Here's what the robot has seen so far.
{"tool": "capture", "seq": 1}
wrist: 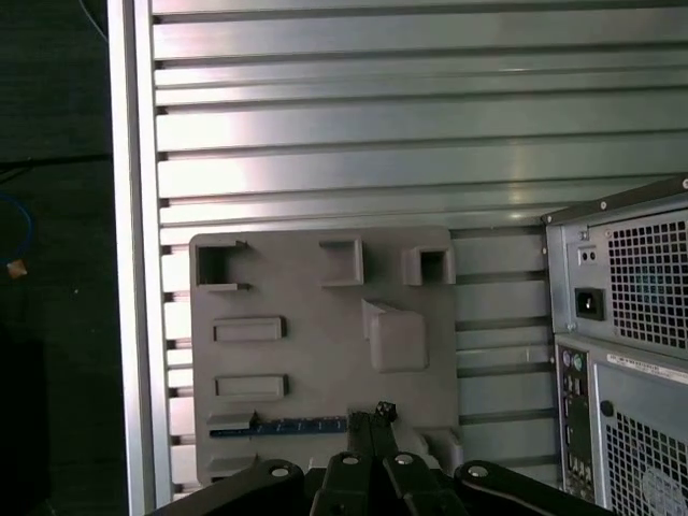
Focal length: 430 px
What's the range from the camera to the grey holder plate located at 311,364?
About 35.0 cm.
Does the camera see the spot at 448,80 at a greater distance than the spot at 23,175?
No.
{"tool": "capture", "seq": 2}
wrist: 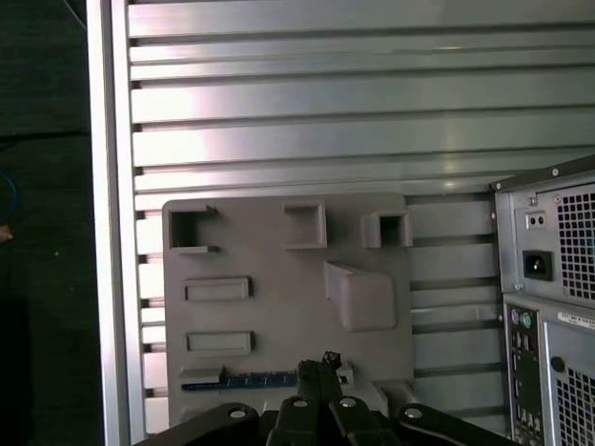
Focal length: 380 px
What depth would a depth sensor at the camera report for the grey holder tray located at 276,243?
About 33.3 cm.
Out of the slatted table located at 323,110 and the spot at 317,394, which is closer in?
The spot at 317,394.
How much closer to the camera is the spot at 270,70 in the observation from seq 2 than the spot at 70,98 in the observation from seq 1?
83.4 cm.
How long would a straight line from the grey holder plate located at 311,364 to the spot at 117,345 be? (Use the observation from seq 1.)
About 99.6 cm.
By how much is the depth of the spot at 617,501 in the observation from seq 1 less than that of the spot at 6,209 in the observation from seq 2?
84.2 cm.
